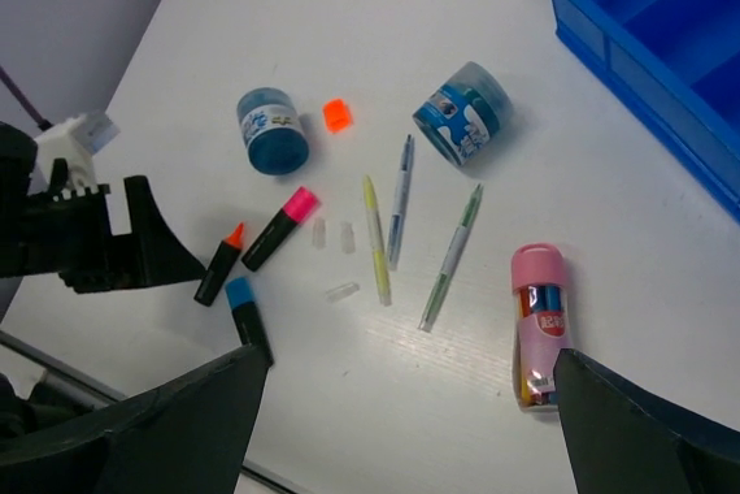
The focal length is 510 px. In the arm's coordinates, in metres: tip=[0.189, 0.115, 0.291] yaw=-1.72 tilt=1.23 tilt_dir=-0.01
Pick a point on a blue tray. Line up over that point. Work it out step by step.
Blue tray: at (719, 65)
Spot straight below the gripper: (559, 426)
Error right in the image ≈ 0.144 m
Error up in the image ≈ 0.243 m
Image right, in the arm's axes = (cos(yaw), sin(yaw)) = (cos(-1.72), sin(-1.72)) = (-0.149, -0.989)
Image up, in the arm's axes = (-sin(yaw), cos(yaw)) = (0.989, -0.149)
Move = error right × image right + error up × image up = 0.144 × (-0.149, -0.989) + 0.243 × (0.989, -0.149) = (0.219, -0.179) m
Goal = tip + move = (0.189, 0.115) + (0.219, -0.179) = (0.408, -0.064) m
Length of the move = √(0.219² + (-0.179)²) = 0.283 m
Lined up before moving (within 0.02 m)? 0.283 ≥ 0.02, so no
